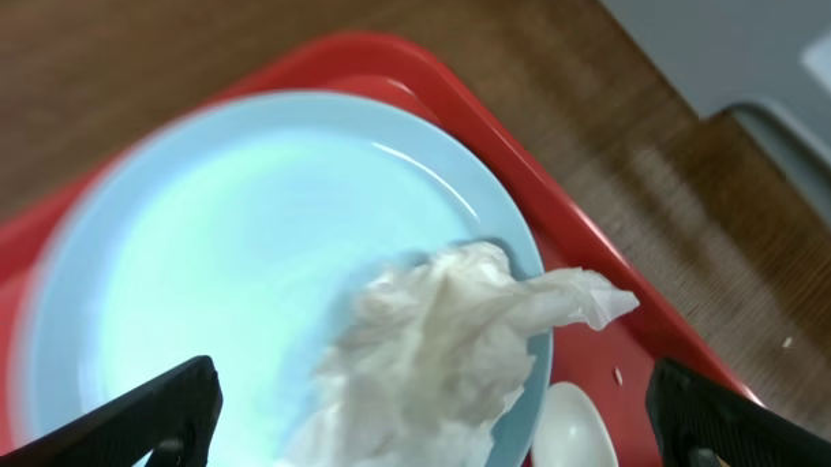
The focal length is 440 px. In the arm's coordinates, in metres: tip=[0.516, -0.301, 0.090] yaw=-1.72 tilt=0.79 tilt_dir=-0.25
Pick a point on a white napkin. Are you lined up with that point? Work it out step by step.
White napkin: pixel (423, 372)
Going straight down, the gripper lands at: (417, 377)
Gap right in the image ≈ 0.002 m
Gap up in the image ≈ 0.001 m
Image right, in the arm's axes = (cos(yaw), sin(yaw)) = (cos(-1.72), sin(-1.72)) = (-0.149, -0.989)
Image up, in the arm's axes = (-sin(yaw), cos(yaw)) = (0.989, -0.149)
Move = gap right × image right + gap up × image up = 0.002 × (-0.149, -0.989) + 0.001 × (0.989, -0.149) = (0.001, -0.002) m
Goal = tip + move = (0.516, -0.301) + (0.001, -0.002) = (0.517, -0.303) m
Length of the move = √(0.001² + (-0.002)²) = 0.002 m
Lined up (within 0.02 m)? 0.002 < 0.02, so yes
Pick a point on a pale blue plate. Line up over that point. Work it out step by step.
Pale blue plate: pixel (298, 189)
Going straight down, the gripper lands at: (417, 377)
Gap right in the image ≈ -0.050 m
Gap up in the image ≈ 0.073 m
Image right, in the arm's axes = (cos(yaw), sin(yaw)) = (cos(-1.72), sin(-1.72)) = (-0.149, -0.989)
Image up, in the arm's axes = (-sin(yaw), cos(yaw)) = (0.989, -0.149)
Move = gap right × image right + gap up × image up = -0.050 × (-0.149, -0.989) + 0.073 × (0.989, -0.149) = (0.080, 0.039) m
Goal = tip + move = (0.516, -0.301) + (0.080, 0.039) = (0.596, -0.262) m
Length of the move = √(0.080² + 0.039²) = 0.089 m
Lined up before moving (within 0.02 m)? 0.089 ≥ 0.02, so no
